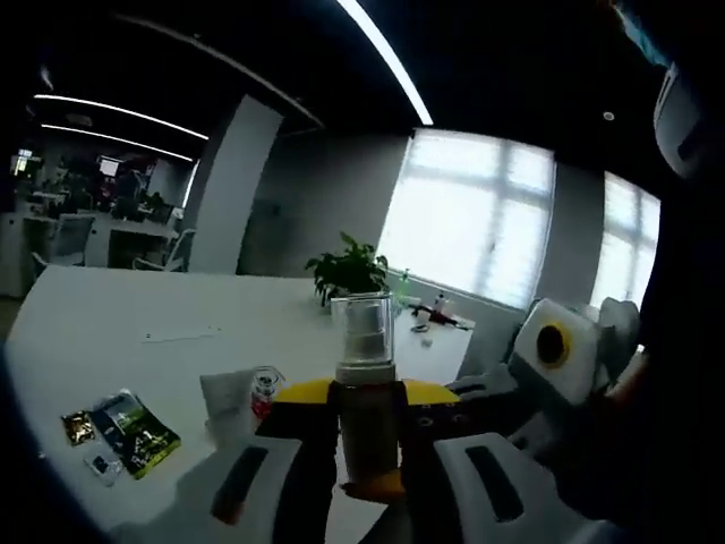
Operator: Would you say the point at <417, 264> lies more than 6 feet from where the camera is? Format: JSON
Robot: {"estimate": true}
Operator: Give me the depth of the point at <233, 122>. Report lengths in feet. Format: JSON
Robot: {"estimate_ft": 7.1}
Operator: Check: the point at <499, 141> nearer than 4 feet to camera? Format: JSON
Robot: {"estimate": false}
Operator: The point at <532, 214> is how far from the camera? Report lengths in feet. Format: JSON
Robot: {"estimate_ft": 6.3}
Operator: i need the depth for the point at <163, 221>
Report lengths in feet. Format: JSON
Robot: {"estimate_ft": 8.3}
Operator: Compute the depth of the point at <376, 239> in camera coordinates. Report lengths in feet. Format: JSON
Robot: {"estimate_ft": 8.8}
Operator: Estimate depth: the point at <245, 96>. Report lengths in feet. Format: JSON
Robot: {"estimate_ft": 6.8}
